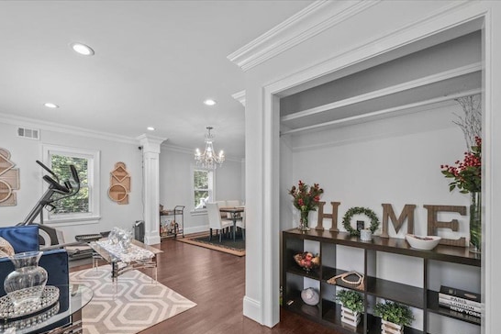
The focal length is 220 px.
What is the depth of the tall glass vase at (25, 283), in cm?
136.6
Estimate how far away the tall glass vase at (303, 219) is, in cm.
237.5
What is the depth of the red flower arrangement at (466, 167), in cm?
147.0
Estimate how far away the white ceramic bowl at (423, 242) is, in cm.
161.4
